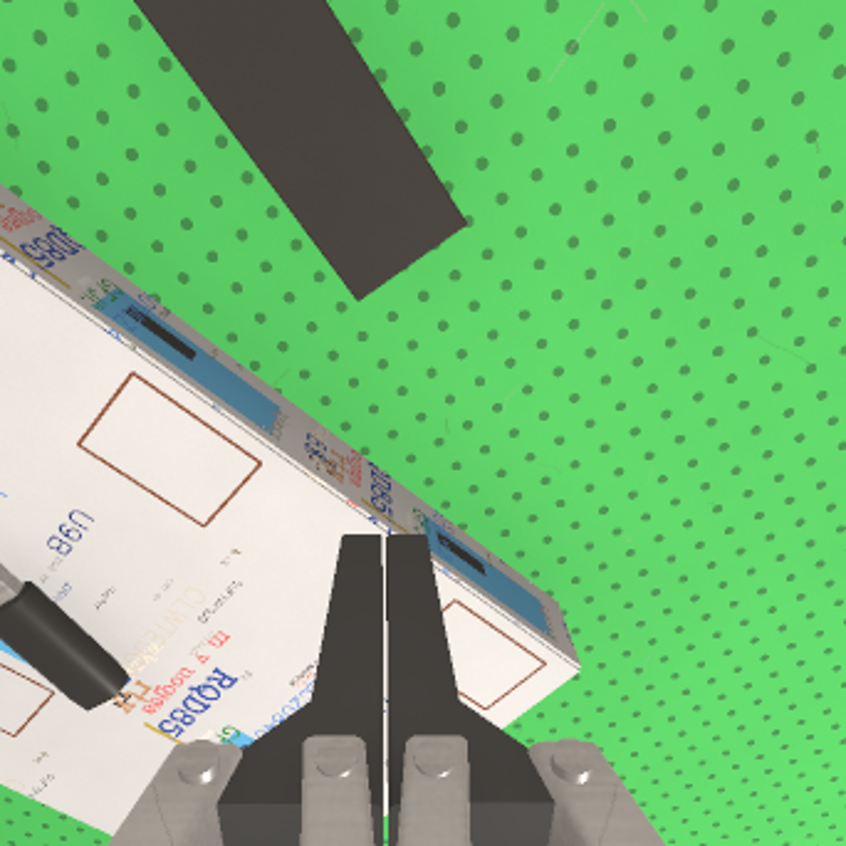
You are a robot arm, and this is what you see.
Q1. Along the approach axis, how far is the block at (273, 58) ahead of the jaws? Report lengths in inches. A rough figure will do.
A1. around 2 in

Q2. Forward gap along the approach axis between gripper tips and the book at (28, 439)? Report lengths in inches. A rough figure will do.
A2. around 2 in

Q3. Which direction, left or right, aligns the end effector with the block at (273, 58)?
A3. left

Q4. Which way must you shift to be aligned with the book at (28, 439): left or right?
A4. left

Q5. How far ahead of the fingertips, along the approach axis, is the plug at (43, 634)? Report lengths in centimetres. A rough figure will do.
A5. around 4 cm

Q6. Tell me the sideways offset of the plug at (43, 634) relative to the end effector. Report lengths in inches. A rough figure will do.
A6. 4 in to the left

